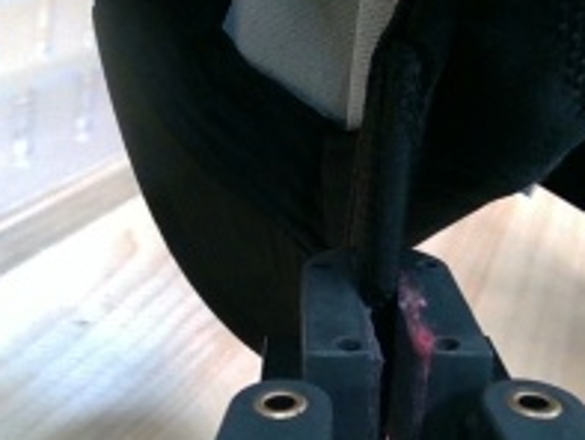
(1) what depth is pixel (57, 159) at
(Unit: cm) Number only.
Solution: 32.2
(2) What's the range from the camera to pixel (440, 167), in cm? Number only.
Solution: 10.2
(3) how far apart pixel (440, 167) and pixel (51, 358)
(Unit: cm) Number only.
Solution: 20.6
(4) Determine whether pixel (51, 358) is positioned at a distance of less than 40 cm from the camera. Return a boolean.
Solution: true
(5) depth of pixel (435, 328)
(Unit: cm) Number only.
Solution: 8.4
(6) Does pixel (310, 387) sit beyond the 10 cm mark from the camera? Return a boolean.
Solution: false
